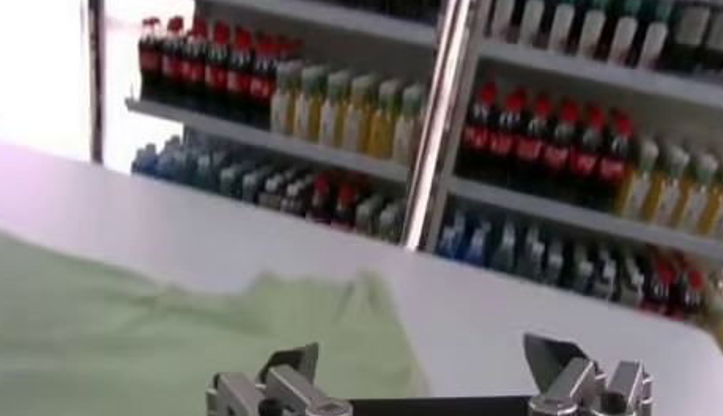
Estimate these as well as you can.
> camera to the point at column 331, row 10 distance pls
1.36m.
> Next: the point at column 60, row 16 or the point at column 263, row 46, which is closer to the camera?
The point at column 263, row 46.
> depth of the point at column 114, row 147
2.47m.
